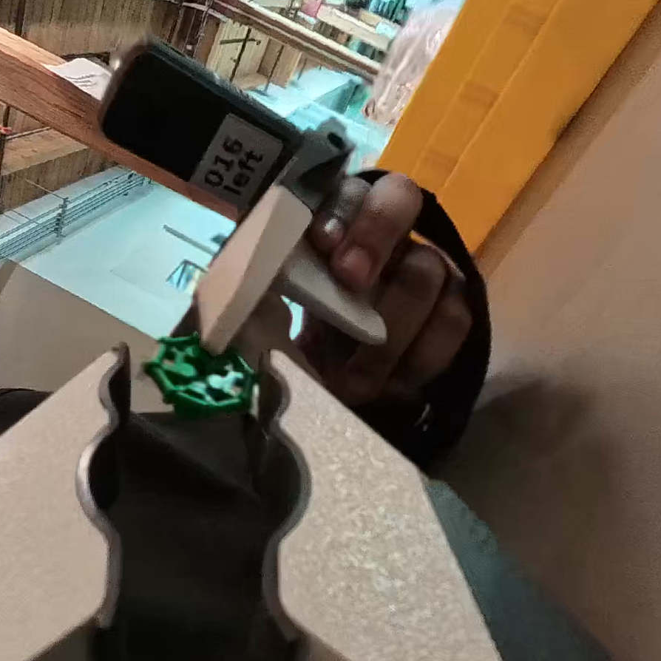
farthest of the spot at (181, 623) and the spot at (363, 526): The spot at (181, 623).
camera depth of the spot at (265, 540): 31.5 centimeters.
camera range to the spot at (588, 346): 25.2 centimeters.
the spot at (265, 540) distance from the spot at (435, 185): 30.5 centimeters.
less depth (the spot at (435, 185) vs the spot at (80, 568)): The spot at (80, 568).
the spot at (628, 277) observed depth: 25.7 centimeters.
